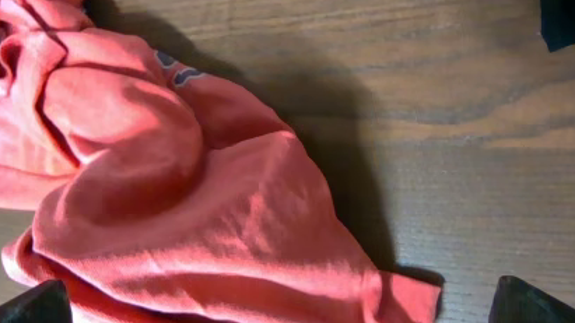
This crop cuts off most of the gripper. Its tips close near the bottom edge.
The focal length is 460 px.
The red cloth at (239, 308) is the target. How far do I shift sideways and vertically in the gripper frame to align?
2 centimeters left, 9 centimeters down
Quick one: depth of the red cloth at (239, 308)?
21 centimeters
